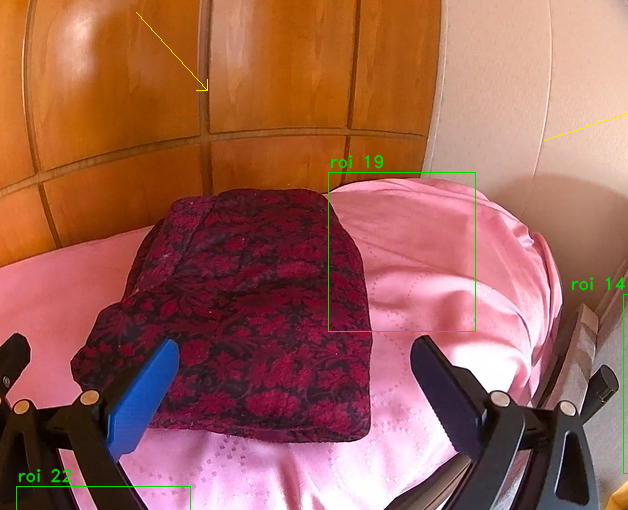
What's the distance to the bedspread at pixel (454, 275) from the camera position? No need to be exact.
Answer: around 375 mm
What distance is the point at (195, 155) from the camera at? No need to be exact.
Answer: around 531 mm
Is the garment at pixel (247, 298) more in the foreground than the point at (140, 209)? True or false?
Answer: true
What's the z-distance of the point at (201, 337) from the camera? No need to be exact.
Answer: around 145 mm
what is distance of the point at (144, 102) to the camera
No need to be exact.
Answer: around 407 mm
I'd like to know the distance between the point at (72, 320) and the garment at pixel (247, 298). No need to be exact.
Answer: around 303 mm
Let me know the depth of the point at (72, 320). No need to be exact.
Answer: around 273 mm
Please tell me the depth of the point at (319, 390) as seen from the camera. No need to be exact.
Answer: around 149 mm
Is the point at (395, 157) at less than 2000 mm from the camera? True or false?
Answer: true
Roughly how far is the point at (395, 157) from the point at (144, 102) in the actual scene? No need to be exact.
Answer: around 699 mm
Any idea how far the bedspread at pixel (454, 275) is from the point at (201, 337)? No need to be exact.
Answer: around 352 mm
